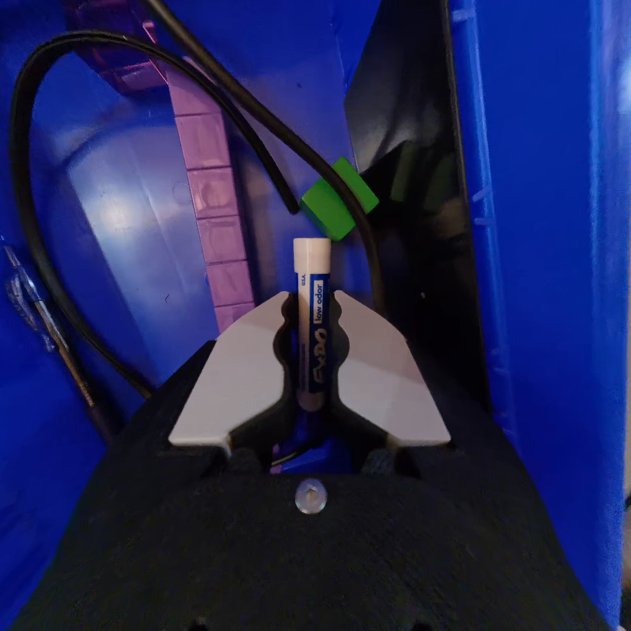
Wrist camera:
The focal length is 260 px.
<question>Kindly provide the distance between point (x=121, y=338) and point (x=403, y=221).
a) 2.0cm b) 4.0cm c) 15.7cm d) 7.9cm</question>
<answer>c</answer>
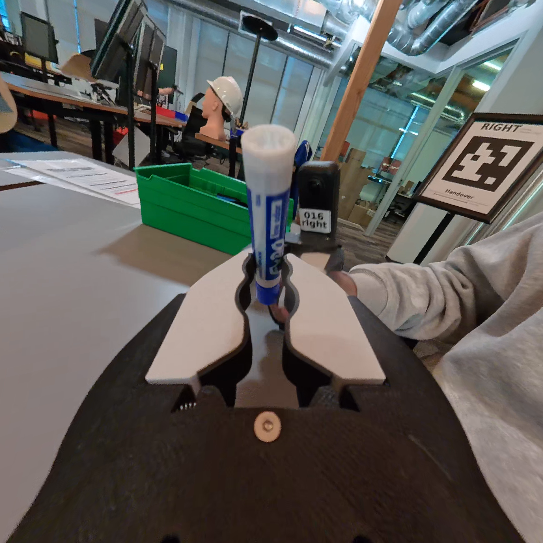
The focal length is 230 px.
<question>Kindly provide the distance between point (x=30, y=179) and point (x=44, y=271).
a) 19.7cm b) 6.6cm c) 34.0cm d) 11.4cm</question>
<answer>c</answer>
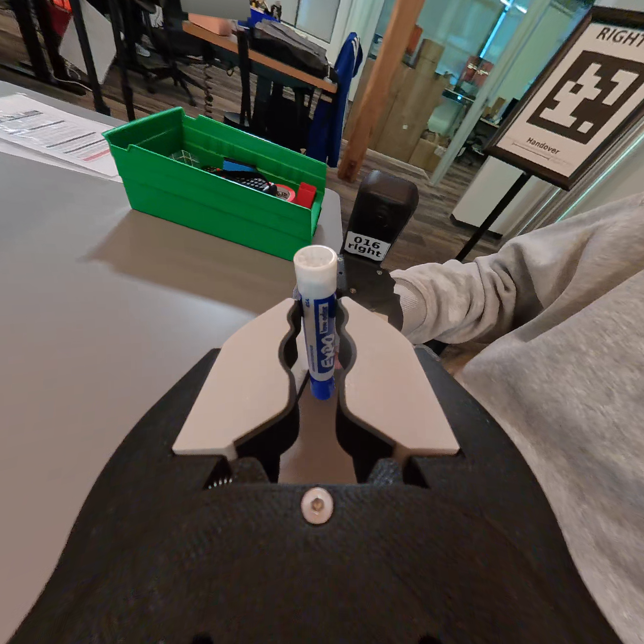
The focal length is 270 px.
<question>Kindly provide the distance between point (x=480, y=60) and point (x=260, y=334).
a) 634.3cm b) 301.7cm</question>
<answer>a</answer>
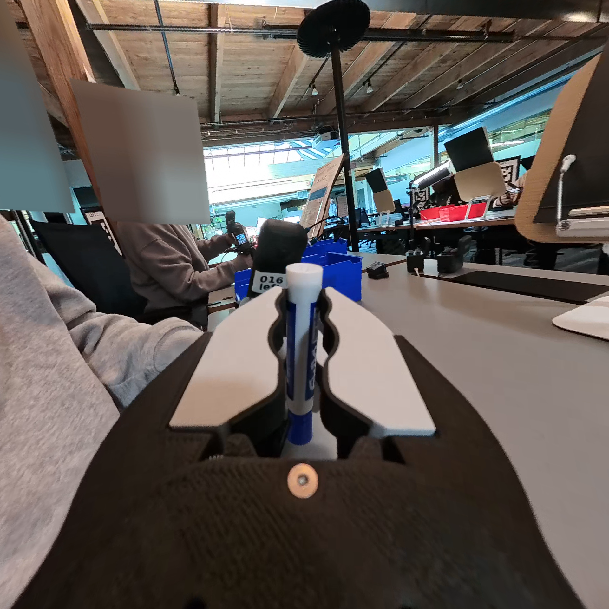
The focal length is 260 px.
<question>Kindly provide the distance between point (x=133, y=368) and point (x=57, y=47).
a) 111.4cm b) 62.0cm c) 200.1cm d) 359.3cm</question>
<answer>c</answer>
